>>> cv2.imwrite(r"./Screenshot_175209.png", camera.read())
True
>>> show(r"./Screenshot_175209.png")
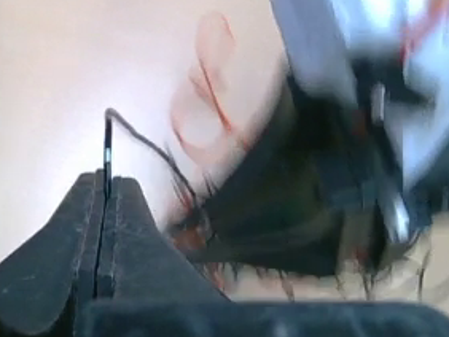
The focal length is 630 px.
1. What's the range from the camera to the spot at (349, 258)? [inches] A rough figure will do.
11
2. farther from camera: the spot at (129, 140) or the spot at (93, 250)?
spot at (129, 140)
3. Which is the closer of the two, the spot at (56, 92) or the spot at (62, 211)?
spot at (62, 211)
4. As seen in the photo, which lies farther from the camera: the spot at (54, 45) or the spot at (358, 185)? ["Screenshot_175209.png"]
spot at (54, 45)
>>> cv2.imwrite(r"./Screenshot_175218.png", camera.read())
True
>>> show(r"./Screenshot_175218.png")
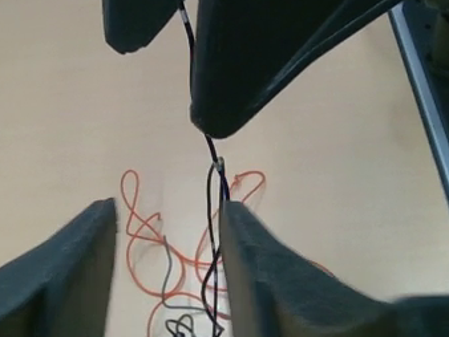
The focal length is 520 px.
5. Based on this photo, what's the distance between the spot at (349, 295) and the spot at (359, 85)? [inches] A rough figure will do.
17
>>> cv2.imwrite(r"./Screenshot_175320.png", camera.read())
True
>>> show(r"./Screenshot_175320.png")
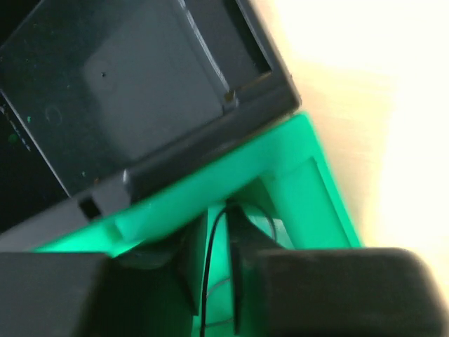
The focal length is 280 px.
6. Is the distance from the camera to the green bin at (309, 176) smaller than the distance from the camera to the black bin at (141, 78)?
yes
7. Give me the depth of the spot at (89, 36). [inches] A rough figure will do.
5
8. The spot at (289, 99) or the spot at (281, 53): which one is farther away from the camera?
spot at (281, 53)
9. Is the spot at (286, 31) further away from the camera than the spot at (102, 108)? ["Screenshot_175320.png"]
no
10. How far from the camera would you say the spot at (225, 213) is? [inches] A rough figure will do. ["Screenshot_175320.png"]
5
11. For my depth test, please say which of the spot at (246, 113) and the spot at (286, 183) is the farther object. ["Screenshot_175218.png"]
spot at (286, 183)
